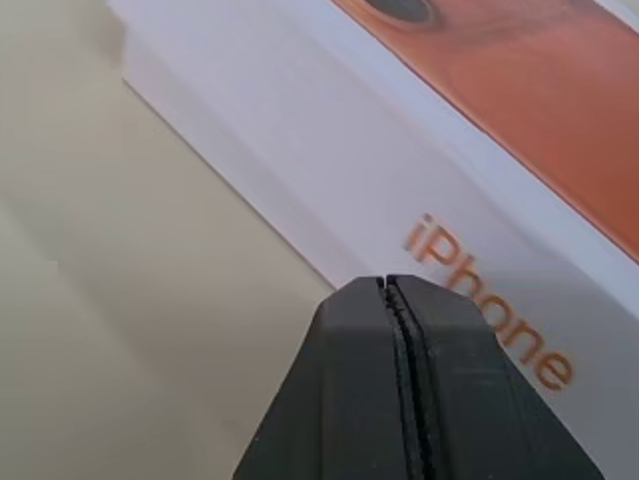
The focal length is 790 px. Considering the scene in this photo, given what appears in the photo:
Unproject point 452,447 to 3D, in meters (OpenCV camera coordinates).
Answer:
(0.011, 0.017, 0.063)

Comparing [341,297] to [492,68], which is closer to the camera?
[341,297]

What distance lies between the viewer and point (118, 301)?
4.69 inches

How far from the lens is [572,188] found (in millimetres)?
110

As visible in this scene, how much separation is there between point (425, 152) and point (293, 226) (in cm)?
3.4

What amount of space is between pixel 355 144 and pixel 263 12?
2.6 centimetres

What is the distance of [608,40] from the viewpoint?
6.26 inches

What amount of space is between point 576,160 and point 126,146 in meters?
0.079

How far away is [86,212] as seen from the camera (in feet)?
0.427

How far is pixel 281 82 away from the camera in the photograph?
0.124m

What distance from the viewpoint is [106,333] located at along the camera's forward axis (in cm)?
11.5

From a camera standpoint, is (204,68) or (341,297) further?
(204,68)

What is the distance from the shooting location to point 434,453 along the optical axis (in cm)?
6.4

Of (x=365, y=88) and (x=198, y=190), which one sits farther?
(x=198, y=190)

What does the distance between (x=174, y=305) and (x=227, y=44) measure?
0.044 m

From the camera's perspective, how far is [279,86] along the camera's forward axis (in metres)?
0.125

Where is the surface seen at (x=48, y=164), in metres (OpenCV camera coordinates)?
(-0.047, -0.013, 0.135)

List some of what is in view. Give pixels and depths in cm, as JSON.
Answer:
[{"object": "white box", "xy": [255, 118], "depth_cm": 13.2}]
